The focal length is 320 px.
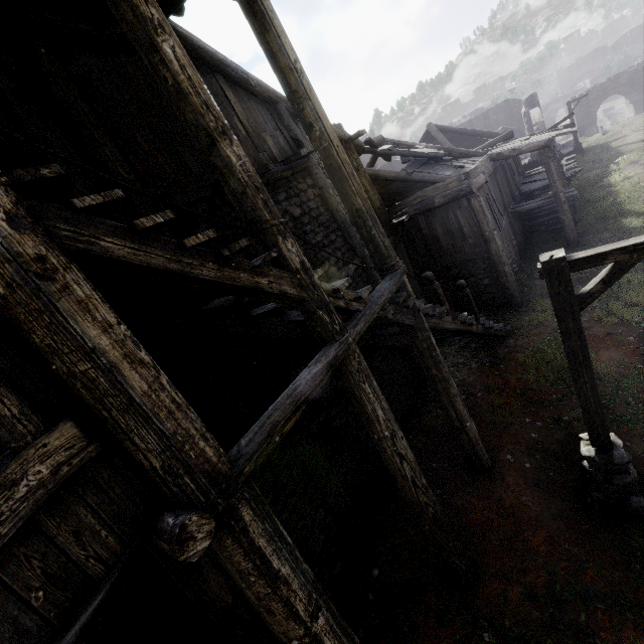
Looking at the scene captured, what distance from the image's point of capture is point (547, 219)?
62.9 ft

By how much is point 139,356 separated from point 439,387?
5.77 meters

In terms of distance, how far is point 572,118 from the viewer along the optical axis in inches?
1105

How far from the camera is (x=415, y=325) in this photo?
608cm

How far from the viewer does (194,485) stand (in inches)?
97.9

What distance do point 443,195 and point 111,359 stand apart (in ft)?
42.2

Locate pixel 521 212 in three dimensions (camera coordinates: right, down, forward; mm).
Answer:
(11485, -6278, 18516)

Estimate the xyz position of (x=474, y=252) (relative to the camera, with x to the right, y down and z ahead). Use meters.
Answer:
(5.98, -2.74, 12.63)

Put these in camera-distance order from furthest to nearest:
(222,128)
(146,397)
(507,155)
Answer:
1. (507,155)
2. (222,128)
3. (146,397)

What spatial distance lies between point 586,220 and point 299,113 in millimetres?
18544

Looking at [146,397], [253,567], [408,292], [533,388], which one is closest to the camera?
[146,397]

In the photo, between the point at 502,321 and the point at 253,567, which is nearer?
the point at 253,567

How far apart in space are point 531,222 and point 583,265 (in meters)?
16.9

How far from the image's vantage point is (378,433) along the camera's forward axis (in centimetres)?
458

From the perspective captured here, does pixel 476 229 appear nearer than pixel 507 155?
Yes

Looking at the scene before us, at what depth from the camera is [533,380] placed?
29.8ft

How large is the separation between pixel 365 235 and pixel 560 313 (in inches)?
125

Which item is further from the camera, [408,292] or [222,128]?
[408,292]

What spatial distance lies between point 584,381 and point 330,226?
6.24 m

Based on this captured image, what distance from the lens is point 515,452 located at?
7.46 metres

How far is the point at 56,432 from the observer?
2109 millimetres

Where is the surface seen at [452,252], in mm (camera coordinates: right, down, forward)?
(5315, -2852, 13133)

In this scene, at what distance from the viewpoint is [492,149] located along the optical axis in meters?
15.9
